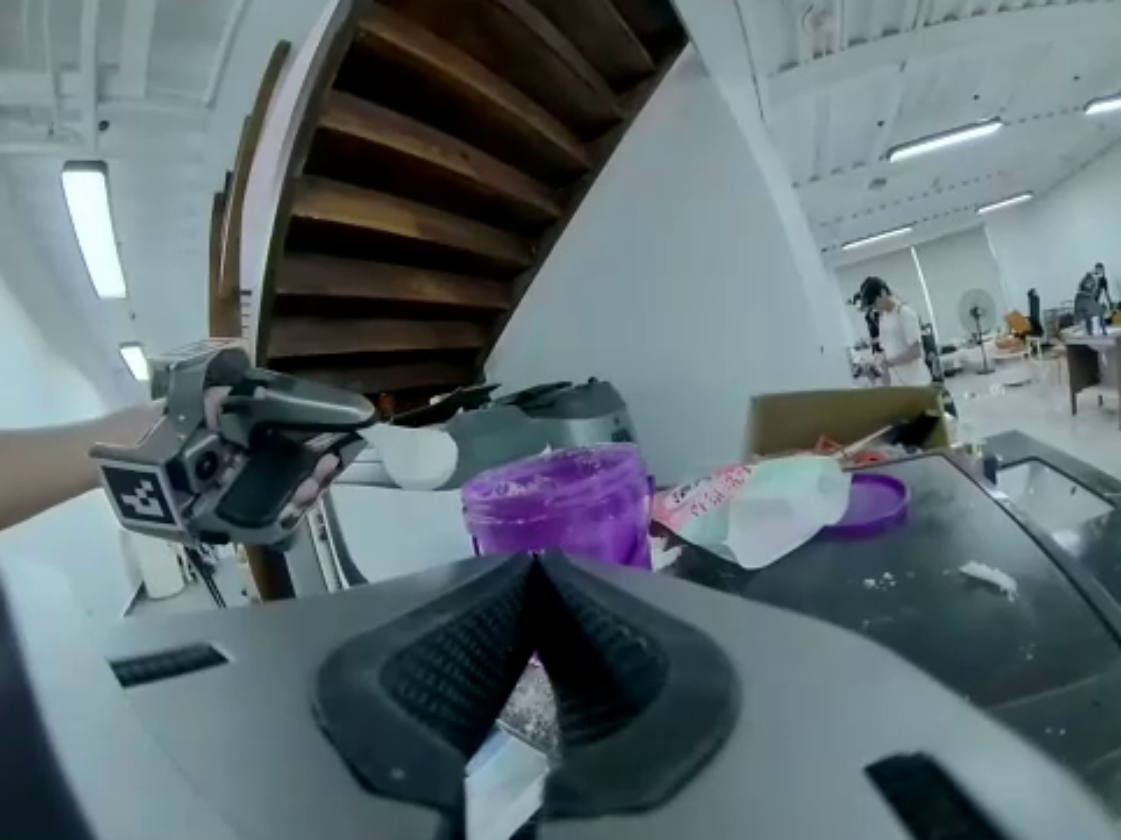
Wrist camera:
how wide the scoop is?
2.0 in.
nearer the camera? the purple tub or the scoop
The scoop.
